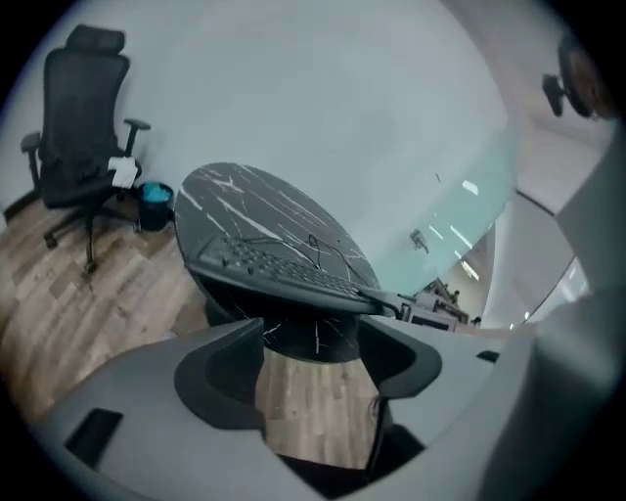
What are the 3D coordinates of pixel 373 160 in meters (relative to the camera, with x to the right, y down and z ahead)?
(0.352, -0.499, 0.740)

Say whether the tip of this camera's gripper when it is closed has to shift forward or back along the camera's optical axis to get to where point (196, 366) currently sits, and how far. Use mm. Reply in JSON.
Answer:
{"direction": "back", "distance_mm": 75}

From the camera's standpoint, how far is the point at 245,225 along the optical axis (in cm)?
31.1

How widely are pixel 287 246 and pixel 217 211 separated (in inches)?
6.99

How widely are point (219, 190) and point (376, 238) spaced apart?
999 millimetres

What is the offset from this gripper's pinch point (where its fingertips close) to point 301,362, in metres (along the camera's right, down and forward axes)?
(-0.077, 0.743, 0.762)

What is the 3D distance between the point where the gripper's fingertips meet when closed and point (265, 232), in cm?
27.7

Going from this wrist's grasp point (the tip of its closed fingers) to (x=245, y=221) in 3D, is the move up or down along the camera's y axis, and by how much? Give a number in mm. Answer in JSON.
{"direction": "up", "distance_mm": 114}

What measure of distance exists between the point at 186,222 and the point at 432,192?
1291 mm

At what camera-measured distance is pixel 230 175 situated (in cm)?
41.7

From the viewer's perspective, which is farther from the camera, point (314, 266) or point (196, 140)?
point (196, 140)

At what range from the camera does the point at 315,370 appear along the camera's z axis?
0.887 meters

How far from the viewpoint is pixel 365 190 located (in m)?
0.840

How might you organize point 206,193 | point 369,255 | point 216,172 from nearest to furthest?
point 206,193, point 216,172, point 369,255

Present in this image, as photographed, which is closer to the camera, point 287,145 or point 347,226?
point 287,145

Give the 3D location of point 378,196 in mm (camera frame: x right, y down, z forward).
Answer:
(419, -328, 860)

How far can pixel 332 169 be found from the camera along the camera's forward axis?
766 mm

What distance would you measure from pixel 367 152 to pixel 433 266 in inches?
48.61

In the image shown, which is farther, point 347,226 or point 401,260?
point 401,260

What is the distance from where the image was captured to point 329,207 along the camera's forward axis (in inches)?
35.27

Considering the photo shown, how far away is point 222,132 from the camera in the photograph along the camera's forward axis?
59.3cm

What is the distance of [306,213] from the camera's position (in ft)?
2.047

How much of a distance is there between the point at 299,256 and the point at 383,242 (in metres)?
0.897

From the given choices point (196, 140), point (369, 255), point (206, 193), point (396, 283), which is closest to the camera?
point (206, 193)

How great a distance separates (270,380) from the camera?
67.0cm

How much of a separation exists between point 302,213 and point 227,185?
0.305 m

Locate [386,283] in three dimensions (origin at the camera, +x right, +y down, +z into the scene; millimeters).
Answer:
(704, 332, 1278)
